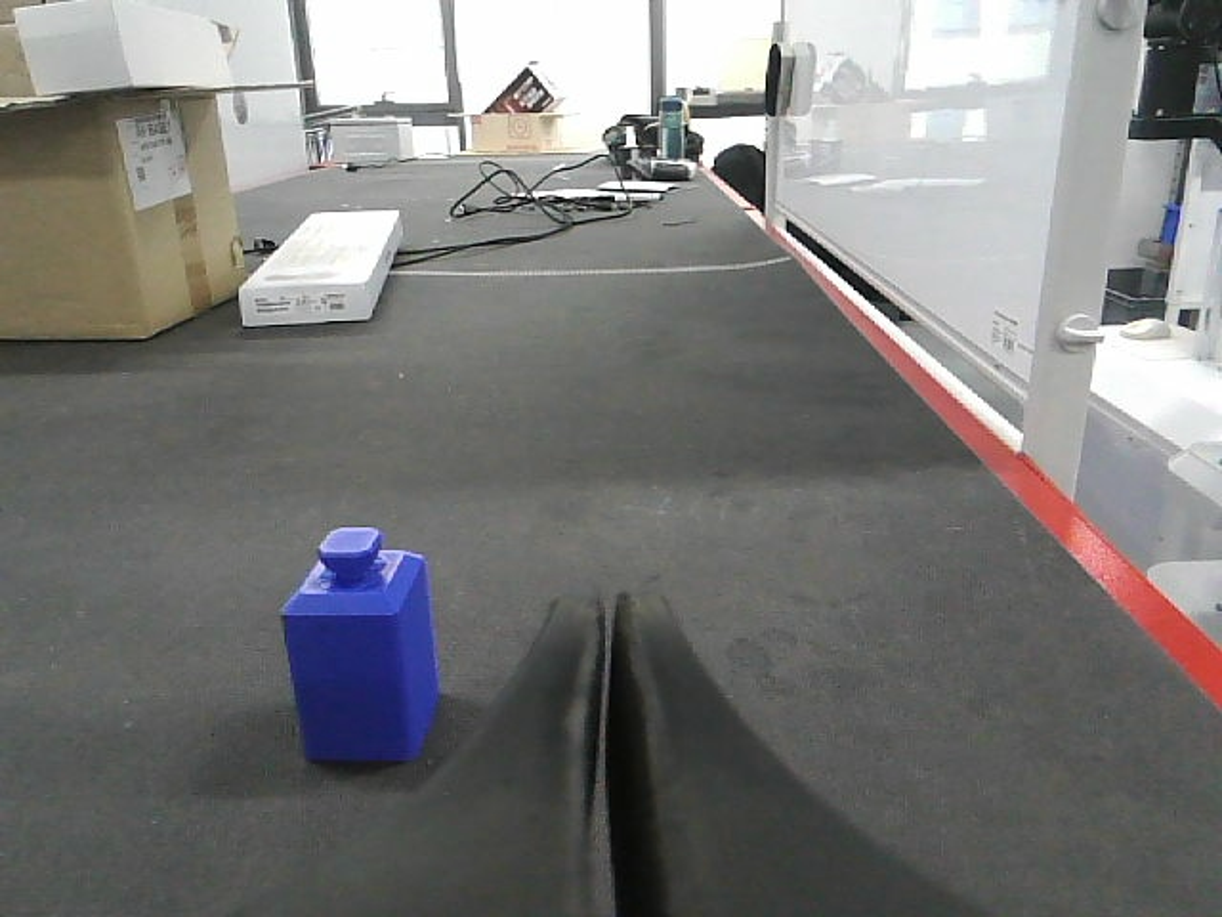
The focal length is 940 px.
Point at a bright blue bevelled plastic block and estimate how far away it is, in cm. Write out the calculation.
Pixel: (358, 619)
Endpoints: (348, 528), (372, 760)
Span in the image = √((372 − 348)² + (760 − 528)²) = 233 px
Real span ≈ 9.2 cm
Depth = focal length × real span ÷ span in the image = 940 × 9.2 ÷ 233 = 37.1 cm
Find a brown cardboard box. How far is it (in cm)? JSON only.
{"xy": [96, 266], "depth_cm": 96.6}
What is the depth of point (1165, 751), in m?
0.369
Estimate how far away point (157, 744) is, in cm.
39.0
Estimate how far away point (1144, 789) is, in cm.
35.0
